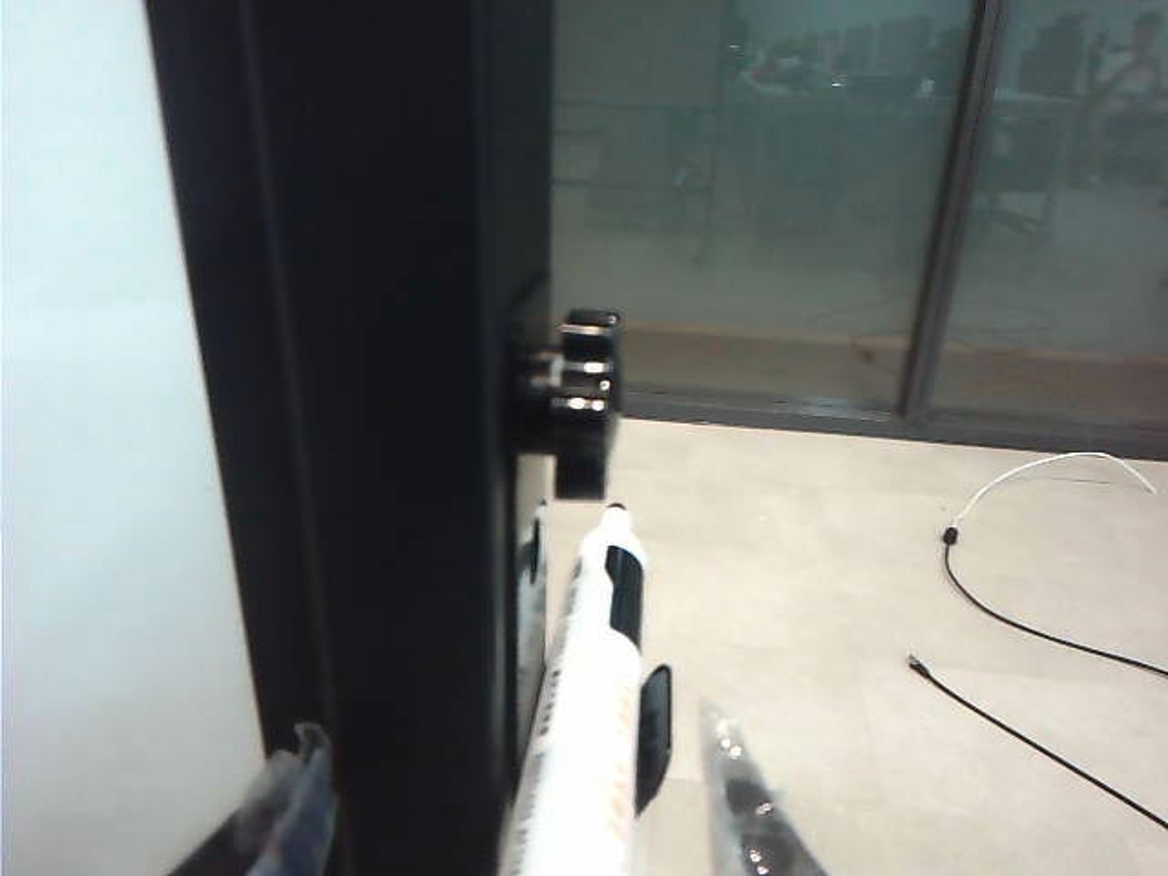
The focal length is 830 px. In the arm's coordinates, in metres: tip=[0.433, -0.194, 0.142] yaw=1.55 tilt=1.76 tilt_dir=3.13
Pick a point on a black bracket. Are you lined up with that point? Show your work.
Black bracket: pixel (575, 391)
Spot straight below the gripper: (516, 758)
Gap right in the picture ~ 0.005 m
Gap up in the picture ~ 0.006 m
Picture right, in the arm's axes = (cos(yaw), sin(yaw)) = (cos(1.55), sin(1.55)) = (0.021, 1.000)
Picture up, in the arm's axes = (-sin(yaw), cos(yaw)) = (-1.000, 0.021)
Move = gap right * picture right + gap up * picture up = 0.005 * (0.021, 1.000) + 0.006 * (-1.000, 0.021) = (-0.006, 0.005) m
New position = tip + move = (0.433, -0.194) + (-0.006, 0.005) = (0.427, -0.189) m
Distance to move = sqrt((-0.006)**2 + 0.005**2) = 0.008 m
Lined up (within 0.02 m)? 0.008 < 0.02, so yes
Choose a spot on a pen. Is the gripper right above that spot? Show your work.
Pen: pixel (588, 732)
Spot straight below the gripper: (516, 758)
Gap right in the picture ~ 0.009 m
Gap up in the picture ~ 0.010 m
Picture right, in the arm's axes = (cos(yaw), sin(yaw)) = (cos(1.55), sin(1.55)) = (0.021, 1.000)
Picture up, in the arm's axes = (-sin(yaw), cos(yaw)) = (-1.000, 0.021)
Move = gap right * picture right + gap up * picture up = 0.009 * (0.021, 1.000) + 0.010 * (-1.000, 0.021) = (-0.010, 0.009) m
New position = tip + move = (0.433, -0.194) + (-0.010, 0.009) = (0.423, -0.185) m
Distance to move = sqrt((-0.010)**2 + 0.009**2) = 0.013 m
Lined up (within 0.02 m)? 0.013 < 0.02, so yes
